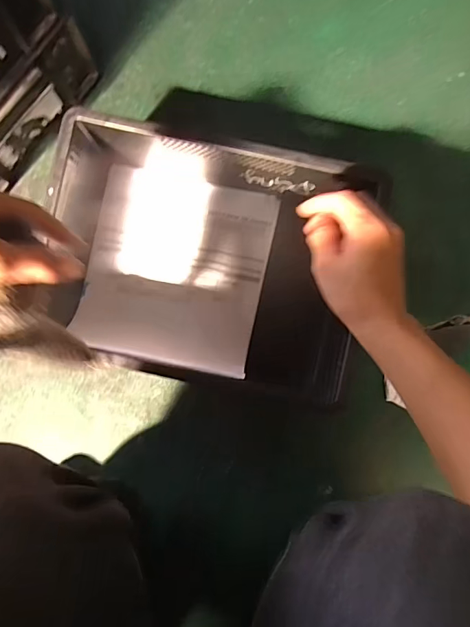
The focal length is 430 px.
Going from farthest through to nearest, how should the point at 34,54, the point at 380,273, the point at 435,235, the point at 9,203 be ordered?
the point at 435,235 → the point at 34,54 → the point at 380,273 → the point at 9,203

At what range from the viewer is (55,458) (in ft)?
1.78

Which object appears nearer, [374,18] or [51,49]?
[51,49]

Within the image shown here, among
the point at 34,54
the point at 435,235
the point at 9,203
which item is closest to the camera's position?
the point at 9,203

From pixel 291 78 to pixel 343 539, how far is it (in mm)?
557

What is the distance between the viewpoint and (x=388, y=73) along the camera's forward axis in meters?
0.57

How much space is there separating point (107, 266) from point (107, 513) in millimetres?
372

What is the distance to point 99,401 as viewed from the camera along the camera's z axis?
0.54 meters

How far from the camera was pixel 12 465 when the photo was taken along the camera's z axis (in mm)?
204

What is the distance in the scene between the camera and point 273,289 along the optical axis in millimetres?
543

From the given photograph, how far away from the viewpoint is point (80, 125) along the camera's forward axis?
451 millimetres

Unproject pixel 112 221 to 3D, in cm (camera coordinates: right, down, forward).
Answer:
(-15.5, -11.6, 54.9)

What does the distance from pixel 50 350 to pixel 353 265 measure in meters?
0.24

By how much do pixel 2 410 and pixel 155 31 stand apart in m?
0.54

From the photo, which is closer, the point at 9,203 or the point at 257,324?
the point at 9,203

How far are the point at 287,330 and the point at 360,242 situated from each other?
0.24 m

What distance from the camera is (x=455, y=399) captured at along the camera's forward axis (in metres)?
0.28

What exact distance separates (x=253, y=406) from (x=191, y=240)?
0.725 ft

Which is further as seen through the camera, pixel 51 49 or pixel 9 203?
pixel 51 49

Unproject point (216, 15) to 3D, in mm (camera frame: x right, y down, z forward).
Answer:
(-24, -399, 581)

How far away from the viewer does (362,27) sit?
581 mm

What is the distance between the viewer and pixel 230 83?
56.8cm

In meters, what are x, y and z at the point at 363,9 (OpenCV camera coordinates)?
(0.172, -0.408, 0.584)
